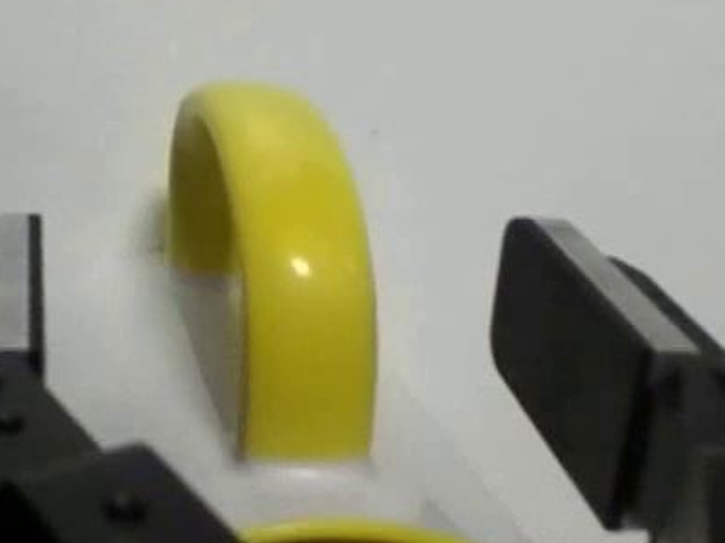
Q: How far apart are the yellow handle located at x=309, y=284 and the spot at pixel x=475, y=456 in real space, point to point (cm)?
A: About 10.8 centimetres
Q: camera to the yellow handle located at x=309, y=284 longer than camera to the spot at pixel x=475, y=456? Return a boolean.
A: False
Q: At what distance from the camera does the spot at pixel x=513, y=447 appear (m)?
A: About 0.256 metres
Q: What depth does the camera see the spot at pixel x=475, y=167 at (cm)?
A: About 23.6 centimetres
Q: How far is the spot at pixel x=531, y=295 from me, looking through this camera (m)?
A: About 0.174 metres
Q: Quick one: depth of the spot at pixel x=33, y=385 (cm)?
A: About 11.9 centimetres
